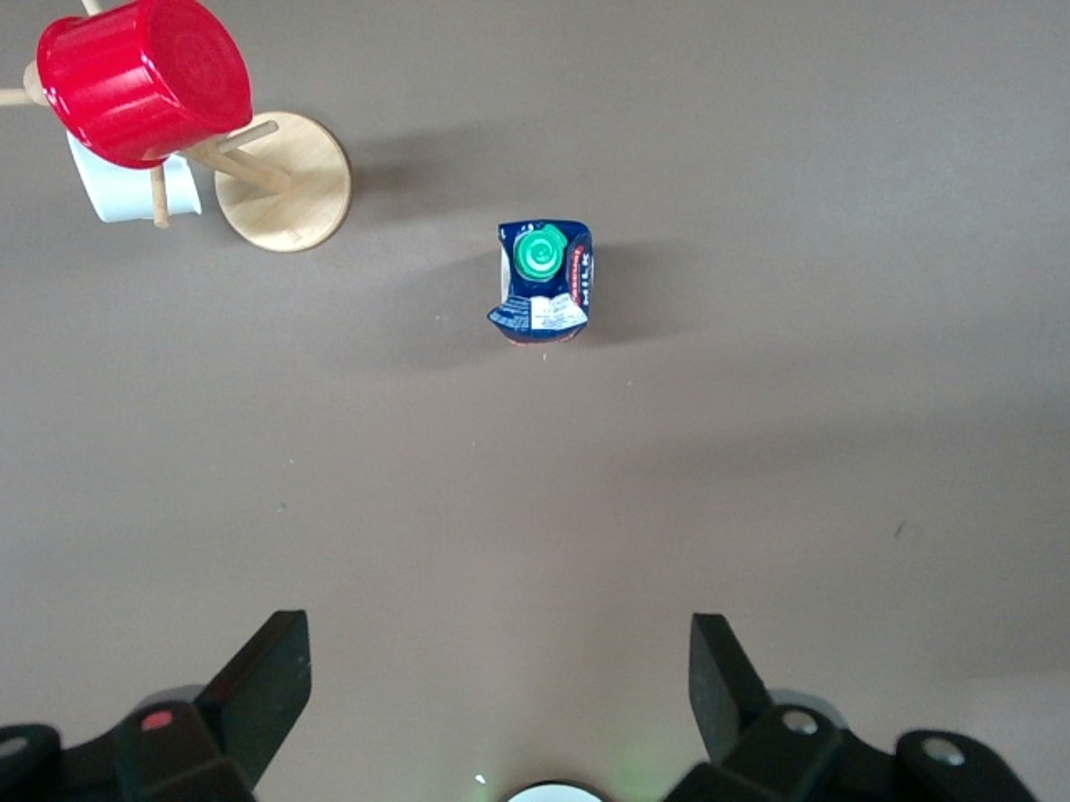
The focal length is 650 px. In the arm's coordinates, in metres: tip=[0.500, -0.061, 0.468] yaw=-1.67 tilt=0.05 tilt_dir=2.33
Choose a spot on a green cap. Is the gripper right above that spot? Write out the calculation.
Green cap: at (537, 249)
Where the gripper would land: (546, 410)
Offset right in the image ≈ 0.002 m
Offset up in the image ≈ 0.131 m
Image right, in the arm's axes = (cos(yaw), sin(yaw)) = (cos(-1.67), sin(-1.67)) = (-0.099, -0.995)
Image up, in the arm's axes = (-sin(yaw), cos(yaw)) = (0.995, -0.099)
Move = offset right · image right + offset up · image up = 0.002 · (-0.099, -0.995) + 0.131 · (0.995, -0.099) = (0.130, -0.015) m
Goal = tip + move = (0.500, -0.061) + (0.130, -0.015) = (0.630, -0.076) m
Length of the move = √(0.130² + (-0.015)²) = 0.131 m
Lined up (within 0.02 m)? 0.131 ≥ 0.02, so no
